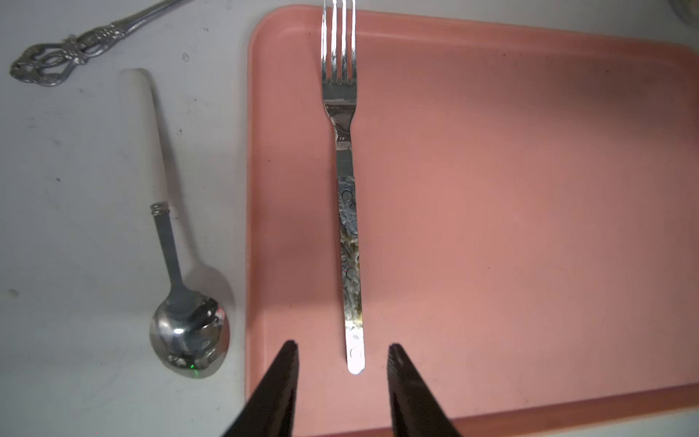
Relative to my fingertips, how far to the side is the pink plastic tray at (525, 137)?
Just about 14.0cm right.
Relative to my fingertips, how far to the side is the utensil at (188, 323)?
Just about 9.0cm left.
Relative to my fingertips, how far to the side is the ornate silver fork at (338, 85)?
Just about 0.4cm left.
